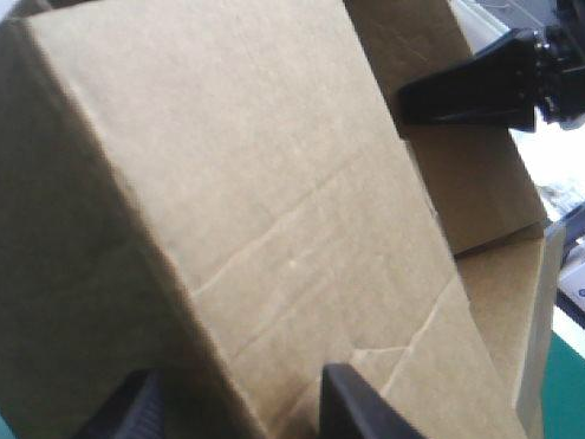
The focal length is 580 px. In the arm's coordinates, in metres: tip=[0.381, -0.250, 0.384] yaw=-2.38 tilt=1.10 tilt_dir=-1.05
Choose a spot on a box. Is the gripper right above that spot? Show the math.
Box: pixel (175, 186)
Spot straight below the gripper: (242, 408)
Offset right in the picture ~ -0.024 m
Offset up in the picture ~ 0.033 m
Picture right, in the arm's axes = (cos(yaw), sin(yaw)) = (cos(-2.38), sin(-2.38)) = (-0.724, -0.690)
Picture up, in the arm's axes = (-sin(yaw), cos(yaw)) = (0.690, -0.724)
Move = offset right * picture right + offset up * picture up = -0.024 * (-0.724, -0.690) + 0.033 * (0.690, -0.724) = (0.040, -0.007) m
Target = tip + move = (0.381, -0.250) + (0.040, -0.007) = (0.421, -0.257) m
Length of the move = sqrt(0.040**2 + (-0.007)**2) = 0.041 m
Lined up (within 0.02 m)? 0.041 >= 0.02, so no
